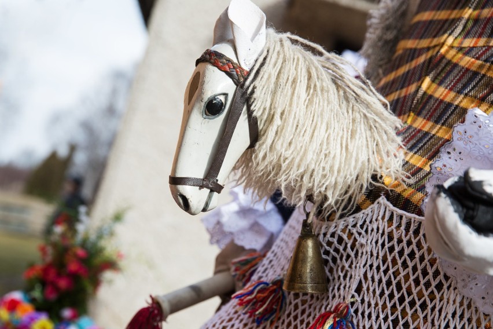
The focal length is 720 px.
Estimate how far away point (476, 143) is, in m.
0.828
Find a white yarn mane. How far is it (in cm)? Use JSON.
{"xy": [316, 128], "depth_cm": 88.7}
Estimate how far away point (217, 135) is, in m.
0.878
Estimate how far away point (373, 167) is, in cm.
91.7
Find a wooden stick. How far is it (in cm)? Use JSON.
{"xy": [195, 293], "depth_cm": 112.8}
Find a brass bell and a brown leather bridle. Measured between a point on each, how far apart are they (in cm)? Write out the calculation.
Brass bell: pixel (306, 264), depth ≈ 92.2 cm
Brown leather bridle: pixel (231, 121), depth ≈ 87.0 cm
Offset across the image ≈ 20.3 cm
Depth offset = 92.2 - 87.0 = 5.2 cm
Distance = √(offset across the image² + depth offset²) = √(20.3² + 5.2²) = 21.0 cm
